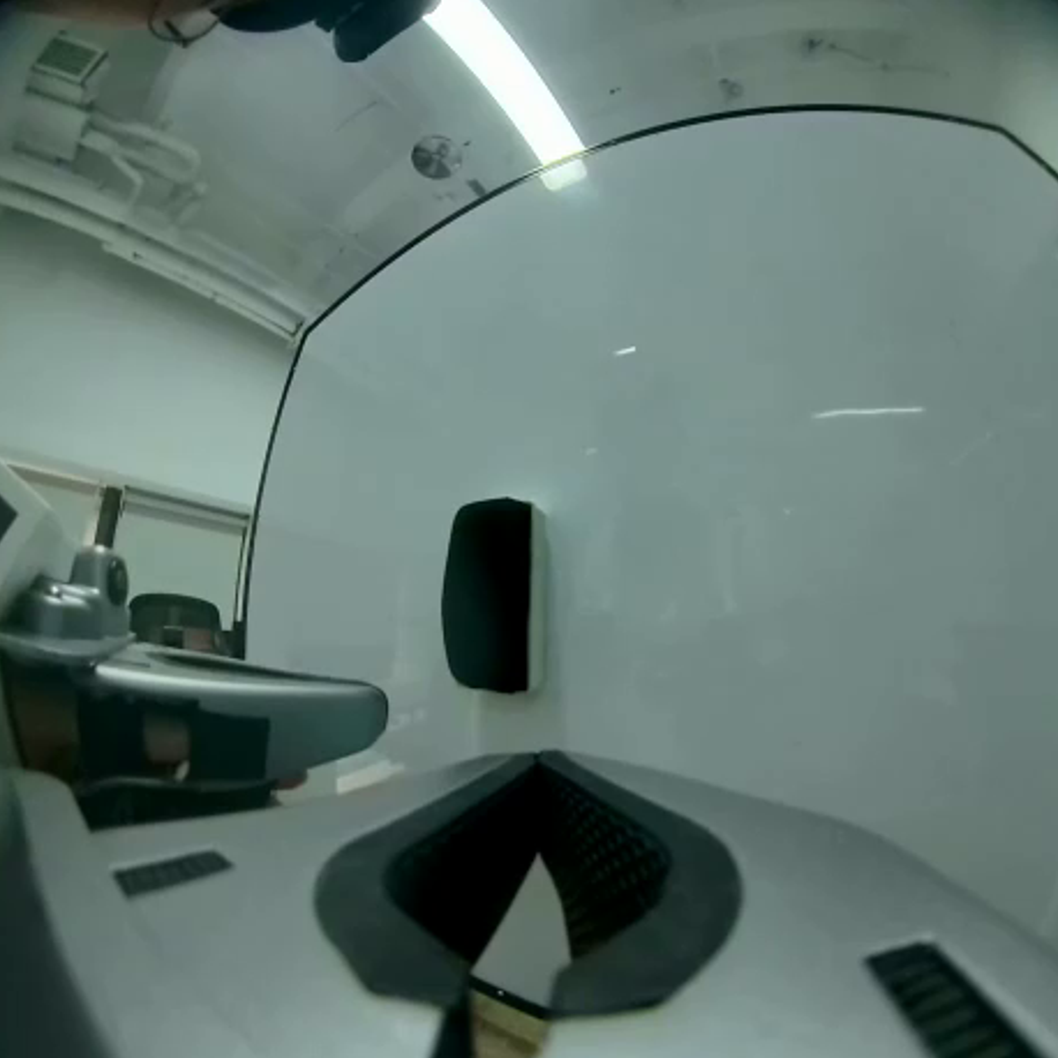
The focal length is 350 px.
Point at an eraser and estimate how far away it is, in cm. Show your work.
Position in the image: (490, 594)
Opposite edges: (493, 502), (493, 691)
Apparent size = 691 - 502 = 189 px
Actual size ~ 10.6 cm
Depth = focal length * actual size / apparent size = 350 * 10.6 / 189 = 19.6 cm
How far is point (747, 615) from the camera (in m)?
0.149
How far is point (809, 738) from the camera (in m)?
0.126
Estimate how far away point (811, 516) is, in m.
0.138
